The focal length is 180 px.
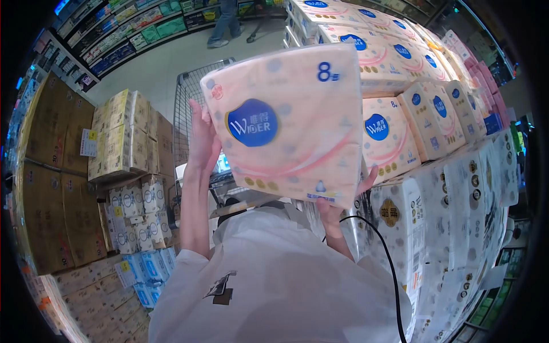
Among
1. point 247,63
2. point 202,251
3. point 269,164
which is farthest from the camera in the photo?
point 202,251

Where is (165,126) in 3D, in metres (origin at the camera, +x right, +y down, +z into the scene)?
(-0.739, -0.325, 1.041)

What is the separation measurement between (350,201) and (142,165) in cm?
87.3

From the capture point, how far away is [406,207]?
0.322 m

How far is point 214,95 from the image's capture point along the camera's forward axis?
0.871 feet

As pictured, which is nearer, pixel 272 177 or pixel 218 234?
pixel 272 177

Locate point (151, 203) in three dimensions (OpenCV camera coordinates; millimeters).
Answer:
(-643, 165, 782)

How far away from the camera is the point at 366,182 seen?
0.953 feet

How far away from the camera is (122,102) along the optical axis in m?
0.561

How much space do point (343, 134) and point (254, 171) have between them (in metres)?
0.182

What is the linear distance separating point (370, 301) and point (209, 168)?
368 mm

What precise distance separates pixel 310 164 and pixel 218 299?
0.831ft

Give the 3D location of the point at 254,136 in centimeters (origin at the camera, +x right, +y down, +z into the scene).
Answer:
(-2.6, -5.9, 27.8)

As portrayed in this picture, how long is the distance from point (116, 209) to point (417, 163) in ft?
4.358

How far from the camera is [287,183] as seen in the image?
1.008ft

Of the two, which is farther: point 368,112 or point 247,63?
point 368,112

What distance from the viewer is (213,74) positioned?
242 millimetres

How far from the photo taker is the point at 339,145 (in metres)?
0.216

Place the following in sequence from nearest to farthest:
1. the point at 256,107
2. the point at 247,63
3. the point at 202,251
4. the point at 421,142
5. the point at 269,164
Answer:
the point at 247,63 → the point at 256,107 → the point at 269,164 → the point at 202,251 → the point at 421,142

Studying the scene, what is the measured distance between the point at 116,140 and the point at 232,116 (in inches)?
26.87

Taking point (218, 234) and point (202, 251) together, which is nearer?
point (202, 251)

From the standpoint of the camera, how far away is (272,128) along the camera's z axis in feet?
0.832

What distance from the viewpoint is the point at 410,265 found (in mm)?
300
